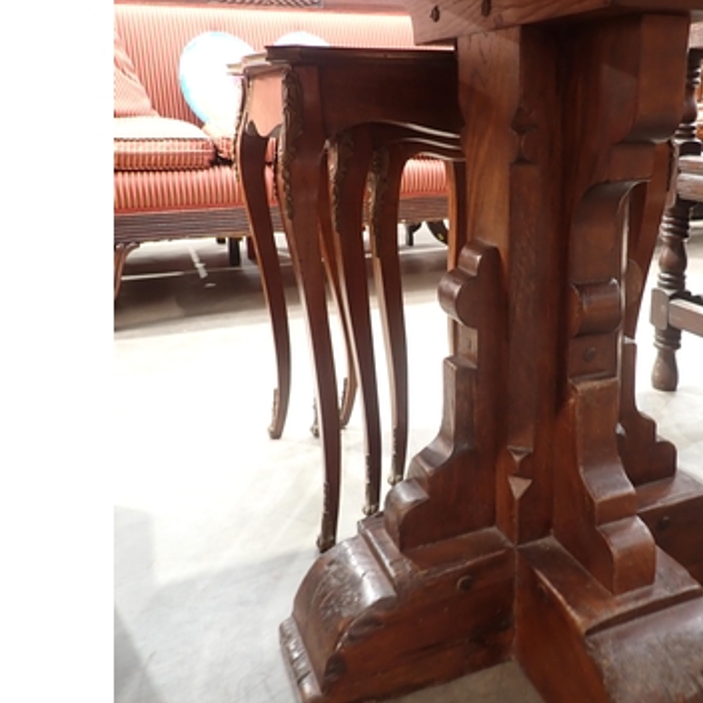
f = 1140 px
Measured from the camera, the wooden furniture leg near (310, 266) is 4.5 ft away.
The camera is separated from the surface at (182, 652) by 4.2 ft.
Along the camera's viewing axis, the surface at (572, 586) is 3.9 ft out.
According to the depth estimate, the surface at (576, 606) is 3.9 ft from the camera.
